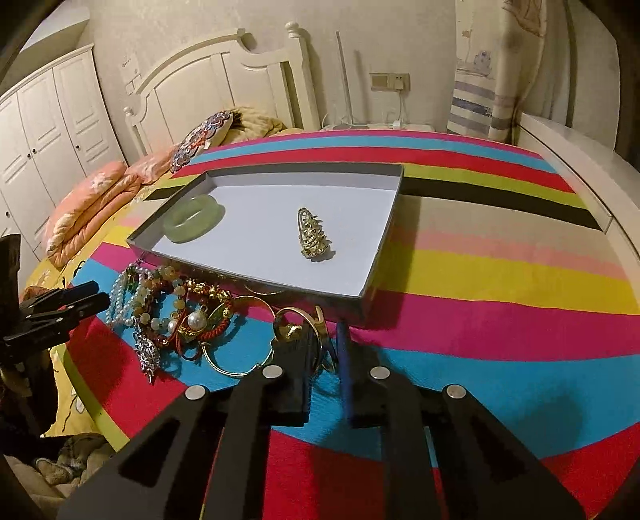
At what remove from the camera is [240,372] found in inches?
5.53

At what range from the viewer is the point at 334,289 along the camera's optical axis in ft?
0.575

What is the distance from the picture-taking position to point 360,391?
0.234 ft

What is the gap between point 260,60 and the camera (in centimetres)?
85.4

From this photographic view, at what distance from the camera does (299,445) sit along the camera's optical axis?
10.5 centimetres

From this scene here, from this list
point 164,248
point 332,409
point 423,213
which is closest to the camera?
point 332,409

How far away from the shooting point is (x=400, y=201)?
241 millimetres

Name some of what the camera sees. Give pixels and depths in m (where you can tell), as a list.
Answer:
- tray (372, 276): 0.140 m
- gold bangle (320, 320)

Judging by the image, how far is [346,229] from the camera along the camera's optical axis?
217mm

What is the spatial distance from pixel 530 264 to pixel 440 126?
3.392 feet

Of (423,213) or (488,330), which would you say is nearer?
(488,330)

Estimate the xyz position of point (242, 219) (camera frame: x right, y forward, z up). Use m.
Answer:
(-0.089, 0.263, 0.051)

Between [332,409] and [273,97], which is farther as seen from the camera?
[273,97]

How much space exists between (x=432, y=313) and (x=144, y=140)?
2224 mm

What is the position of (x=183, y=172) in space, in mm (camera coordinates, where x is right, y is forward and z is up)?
(-329, 490, 220)

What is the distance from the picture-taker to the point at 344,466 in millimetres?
93

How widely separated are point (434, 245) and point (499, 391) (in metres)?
0.126

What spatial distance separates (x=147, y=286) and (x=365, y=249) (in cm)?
20.9
